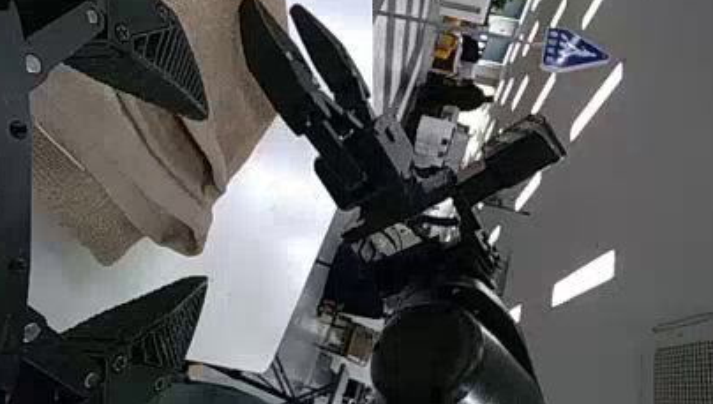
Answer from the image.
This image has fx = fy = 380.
- If you stretched a string from the spot at pixel (588, 242) straight to the spot at pixel (579, 78), how long would it be (m)? Tell me briefly.
- About 2.50 m, straight-line.
- Say the depth of the spot at pixel (623, 295). (Unit: m) Tell me briefly.
- Approximately 3.29 m.
- Can you tell how far the spot at pixel (514, 263) is from the camera (m)? Tell me briefly.
- It's roughly 6.06 m from the lens.
- Range to the spot at pixel (525, 66) (m)? Tell me briefly.
- Approximately 8.08 m.
- Say whether the spot at pixel (519, 231) is located less than 15 m from the camera that shot this. Yes or no?
- Yes
- Report the depth value at the spot at pixel (309, 219). (Unit: m) Tell me briefly.
- 0.68 m.
